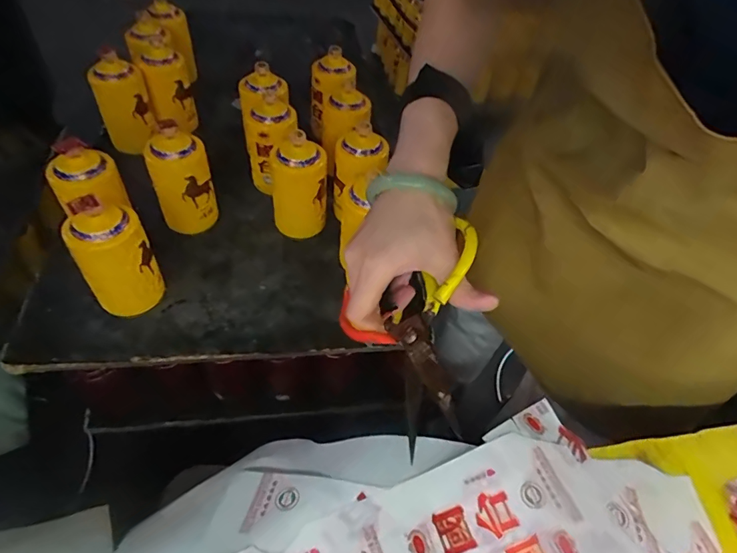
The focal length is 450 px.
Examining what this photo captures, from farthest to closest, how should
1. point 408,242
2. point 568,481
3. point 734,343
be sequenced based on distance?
1. point 734,343
2. point 568,481
3. point 408,242

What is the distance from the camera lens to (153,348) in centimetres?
63.8

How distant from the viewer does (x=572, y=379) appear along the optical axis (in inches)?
25.04

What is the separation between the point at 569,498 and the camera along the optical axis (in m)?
0.367

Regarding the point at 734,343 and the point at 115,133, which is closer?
the point at 734,343

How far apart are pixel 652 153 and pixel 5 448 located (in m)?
0.929

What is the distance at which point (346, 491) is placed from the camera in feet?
1.217

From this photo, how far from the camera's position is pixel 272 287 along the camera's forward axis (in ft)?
2.404

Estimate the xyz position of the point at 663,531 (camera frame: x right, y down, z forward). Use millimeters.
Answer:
(240, 207, 366)

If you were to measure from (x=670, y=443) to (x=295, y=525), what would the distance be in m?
0.346

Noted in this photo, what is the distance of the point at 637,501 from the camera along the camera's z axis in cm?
37.8

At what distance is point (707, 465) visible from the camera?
408 mm

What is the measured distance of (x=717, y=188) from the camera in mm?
373

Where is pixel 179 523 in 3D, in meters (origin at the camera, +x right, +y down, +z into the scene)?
(-0.152, 0.199, 0.364)

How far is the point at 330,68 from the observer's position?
0.918 m

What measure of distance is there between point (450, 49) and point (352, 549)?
0.419m

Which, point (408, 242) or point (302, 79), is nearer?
point (408, 242)

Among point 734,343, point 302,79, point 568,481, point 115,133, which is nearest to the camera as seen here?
point 568,481

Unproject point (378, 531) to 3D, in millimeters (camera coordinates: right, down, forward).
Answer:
(8, 199, 352)

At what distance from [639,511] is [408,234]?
0.299 m

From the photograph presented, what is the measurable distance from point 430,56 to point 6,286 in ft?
2.881

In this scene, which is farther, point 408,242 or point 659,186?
point 659,186

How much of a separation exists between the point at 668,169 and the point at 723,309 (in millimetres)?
158
